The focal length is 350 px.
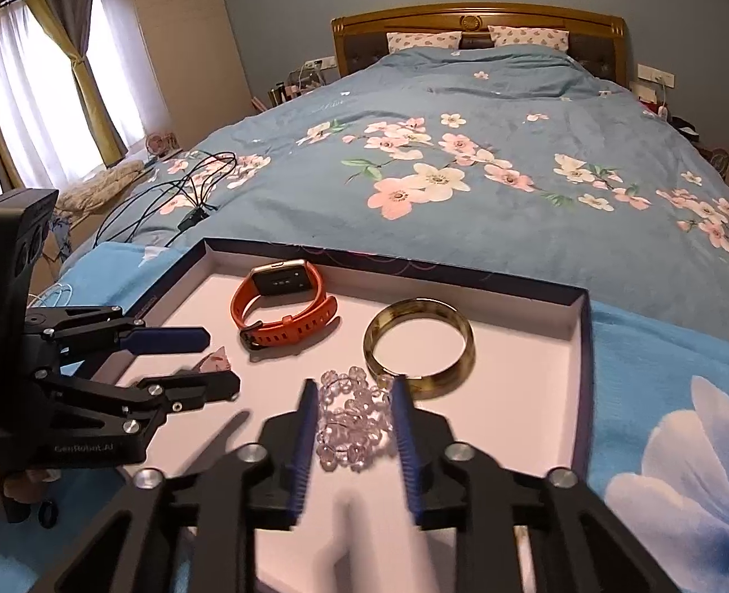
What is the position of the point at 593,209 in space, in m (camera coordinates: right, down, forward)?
(0.332, -0.127, 0.411)

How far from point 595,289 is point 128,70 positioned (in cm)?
291.9

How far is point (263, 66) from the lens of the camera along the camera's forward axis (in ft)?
7.374

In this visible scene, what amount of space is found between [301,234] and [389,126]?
1.218 ft

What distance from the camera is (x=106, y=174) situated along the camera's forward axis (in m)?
1.705

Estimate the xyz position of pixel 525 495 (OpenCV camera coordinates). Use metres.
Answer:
(0.038, 0.046, 0.065)

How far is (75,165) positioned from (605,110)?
2957 millimetres

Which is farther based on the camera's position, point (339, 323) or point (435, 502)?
point (339, 323)

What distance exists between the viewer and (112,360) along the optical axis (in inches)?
8.22

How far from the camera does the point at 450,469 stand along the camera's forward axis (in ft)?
0.237

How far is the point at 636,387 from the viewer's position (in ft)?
0.465

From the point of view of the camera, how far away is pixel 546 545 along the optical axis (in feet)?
0.172

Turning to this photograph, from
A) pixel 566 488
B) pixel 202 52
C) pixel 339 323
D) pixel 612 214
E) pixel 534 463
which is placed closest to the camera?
pixel 566 488

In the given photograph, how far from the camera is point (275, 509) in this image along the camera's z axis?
62 millimetres

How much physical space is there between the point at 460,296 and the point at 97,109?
105.63 inches

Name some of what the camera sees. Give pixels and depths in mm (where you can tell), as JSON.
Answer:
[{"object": "clear bead bracelet", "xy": [352, 421]}, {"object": "bed", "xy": [463, 139], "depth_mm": 637}, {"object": "blue floral cloth", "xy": [689, 421]}]

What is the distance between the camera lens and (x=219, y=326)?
23.8 cm

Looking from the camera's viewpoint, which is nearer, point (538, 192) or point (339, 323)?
point (339, 323)
